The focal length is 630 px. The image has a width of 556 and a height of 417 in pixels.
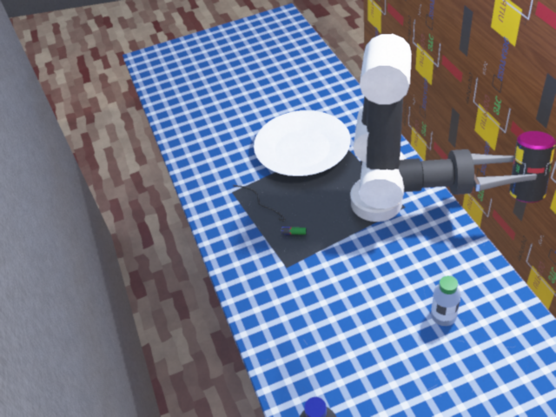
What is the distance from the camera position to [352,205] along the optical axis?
1321 millimetres

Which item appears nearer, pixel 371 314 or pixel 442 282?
pixel 442 282

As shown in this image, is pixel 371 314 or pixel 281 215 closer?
pixel 371 314

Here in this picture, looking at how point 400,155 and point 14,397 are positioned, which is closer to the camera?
point 14,397

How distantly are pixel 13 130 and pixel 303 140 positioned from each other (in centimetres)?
63.7

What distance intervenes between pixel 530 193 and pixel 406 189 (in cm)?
23.2

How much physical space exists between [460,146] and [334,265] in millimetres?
695

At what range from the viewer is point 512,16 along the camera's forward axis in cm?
133.2

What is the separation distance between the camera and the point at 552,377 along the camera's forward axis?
1040mm

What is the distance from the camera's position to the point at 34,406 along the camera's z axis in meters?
0.697

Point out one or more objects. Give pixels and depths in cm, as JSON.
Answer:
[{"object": "plate", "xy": [301, 142], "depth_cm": 148.4}, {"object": "can", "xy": [532, 162], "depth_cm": 115.0}, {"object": "bottle", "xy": [446, 301], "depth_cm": 107.4}]

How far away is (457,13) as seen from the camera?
1.528 m

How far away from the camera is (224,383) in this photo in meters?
1.855

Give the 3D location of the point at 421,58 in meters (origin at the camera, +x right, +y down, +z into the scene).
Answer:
(0.404, -0.421, 1.781)

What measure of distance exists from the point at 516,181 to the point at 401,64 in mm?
322

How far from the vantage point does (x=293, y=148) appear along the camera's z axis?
58.00 inches

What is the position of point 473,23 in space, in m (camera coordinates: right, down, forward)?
(0.455, -0.431, 1.480)

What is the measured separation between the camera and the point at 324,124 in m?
1.505
